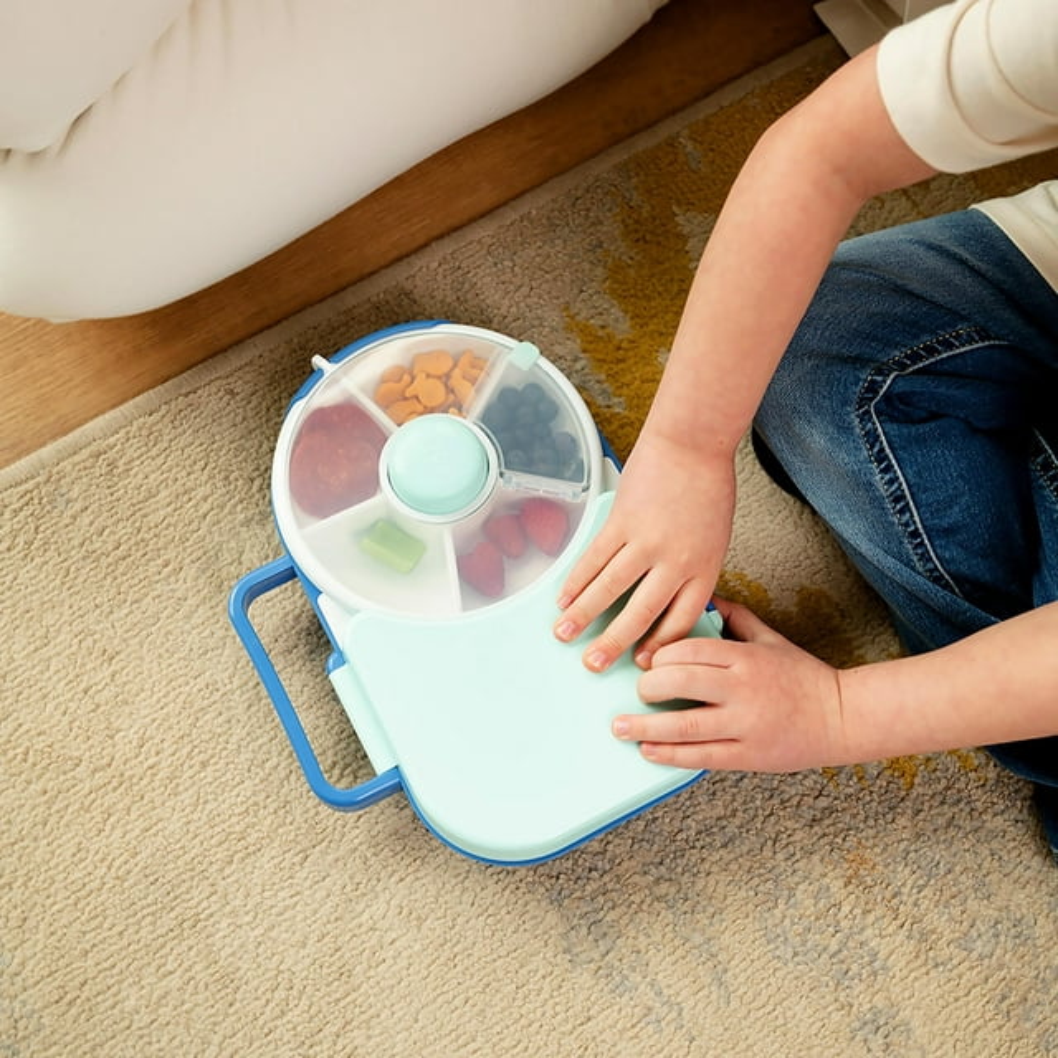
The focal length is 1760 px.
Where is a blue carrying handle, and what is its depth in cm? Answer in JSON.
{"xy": [285, 703], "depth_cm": 89.1}
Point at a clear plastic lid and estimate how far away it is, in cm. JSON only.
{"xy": [432, 470], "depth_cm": 88.1}
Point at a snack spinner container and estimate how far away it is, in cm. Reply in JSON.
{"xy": [453, 589], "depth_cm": 88.4}
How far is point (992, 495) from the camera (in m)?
0.872
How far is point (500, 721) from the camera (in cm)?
85.1
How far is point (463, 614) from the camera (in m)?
0.872
